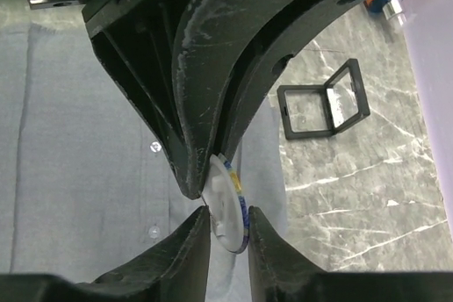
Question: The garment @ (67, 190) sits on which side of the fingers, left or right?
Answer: Going by the photo, left.

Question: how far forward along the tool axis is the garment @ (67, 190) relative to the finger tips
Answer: 11.9cm in the pointing direction.

